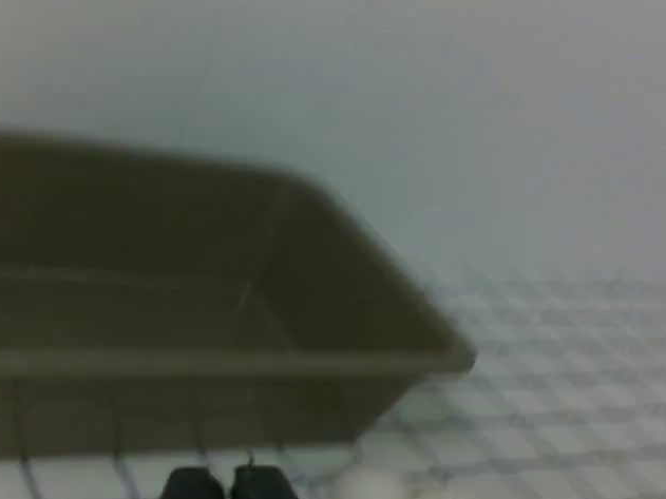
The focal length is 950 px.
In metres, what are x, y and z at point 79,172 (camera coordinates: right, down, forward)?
(-0.155, -0.048, 0.572)

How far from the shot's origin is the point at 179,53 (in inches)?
23.01

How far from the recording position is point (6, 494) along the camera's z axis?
0.48 meters

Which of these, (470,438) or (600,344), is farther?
(600,344)

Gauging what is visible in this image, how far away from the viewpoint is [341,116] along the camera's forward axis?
0.66 meters

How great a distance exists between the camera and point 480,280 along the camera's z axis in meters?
0.90

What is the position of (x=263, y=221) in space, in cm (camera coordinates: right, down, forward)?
(-4.8, -2.0, 66.0)

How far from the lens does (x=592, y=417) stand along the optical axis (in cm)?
78.4

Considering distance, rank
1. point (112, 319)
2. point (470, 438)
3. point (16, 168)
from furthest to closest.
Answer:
point (470, 438), point (112, 319), point (16, 168)

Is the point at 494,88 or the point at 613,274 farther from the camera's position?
the point at 613,274

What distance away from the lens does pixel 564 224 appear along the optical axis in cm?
82.1

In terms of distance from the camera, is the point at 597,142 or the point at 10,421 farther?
the point at 597,142

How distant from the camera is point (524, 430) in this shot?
71.3 centimetres

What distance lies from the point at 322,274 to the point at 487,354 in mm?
223

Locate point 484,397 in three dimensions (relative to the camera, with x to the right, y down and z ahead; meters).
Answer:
(0.114, 0.112, 0.735)

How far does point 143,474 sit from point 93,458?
32 mm

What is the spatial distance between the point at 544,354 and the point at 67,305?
438mm

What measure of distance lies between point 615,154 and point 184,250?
37.1 cm

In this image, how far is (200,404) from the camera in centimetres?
49.0

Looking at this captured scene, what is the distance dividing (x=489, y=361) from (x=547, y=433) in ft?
0.29

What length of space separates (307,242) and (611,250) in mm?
332

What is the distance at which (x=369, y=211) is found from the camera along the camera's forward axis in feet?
2.36

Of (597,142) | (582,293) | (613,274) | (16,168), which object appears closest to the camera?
(16,168)
